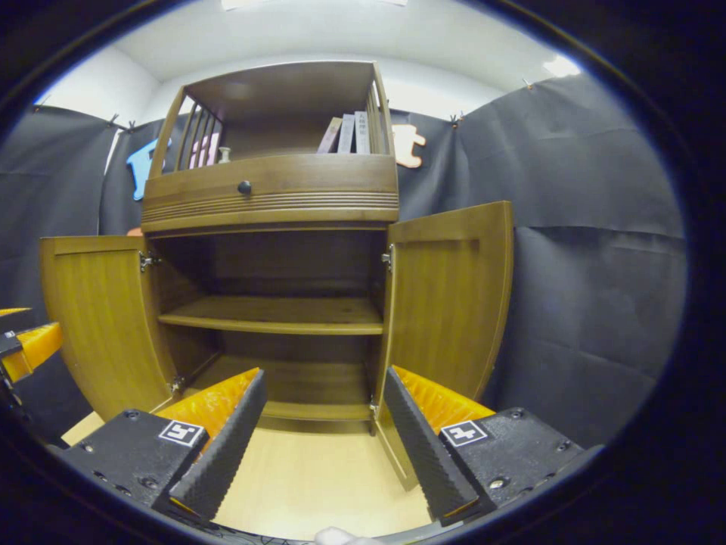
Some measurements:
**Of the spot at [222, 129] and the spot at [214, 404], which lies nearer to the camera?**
the spot at [214, 404]

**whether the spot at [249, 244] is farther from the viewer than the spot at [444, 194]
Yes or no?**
no

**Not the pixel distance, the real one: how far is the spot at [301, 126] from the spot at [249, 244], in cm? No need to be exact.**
about 56 cm

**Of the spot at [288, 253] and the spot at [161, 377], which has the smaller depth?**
the spot at [161, 377]

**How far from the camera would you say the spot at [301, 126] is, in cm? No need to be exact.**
about 76 cm

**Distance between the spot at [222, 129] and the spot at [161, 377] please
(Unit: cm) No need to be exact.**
about 101 cm

